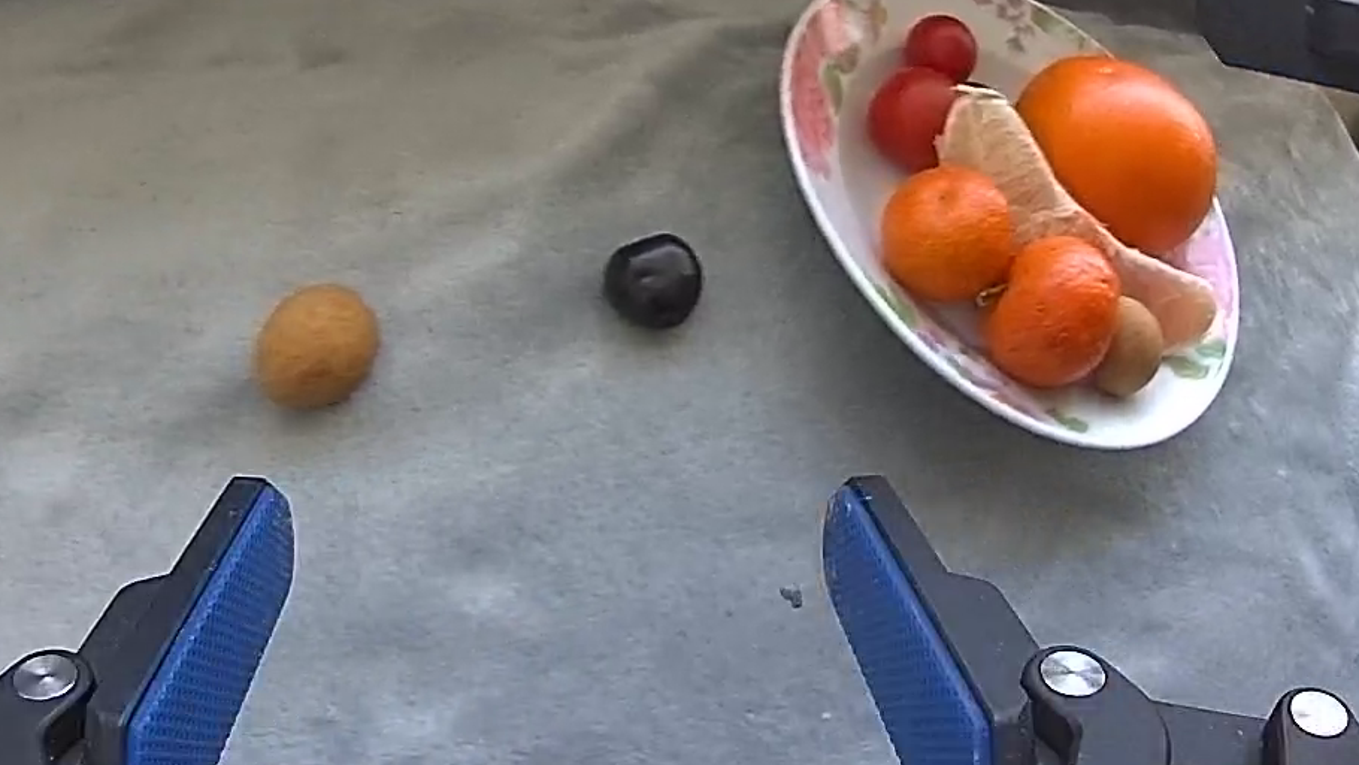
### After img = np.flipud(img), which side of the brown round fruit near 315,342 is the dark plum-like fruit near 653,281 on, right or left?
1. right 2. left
1

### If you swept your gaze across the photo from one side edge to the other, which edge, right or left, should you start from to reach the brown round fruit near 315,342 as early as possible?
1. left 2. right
1

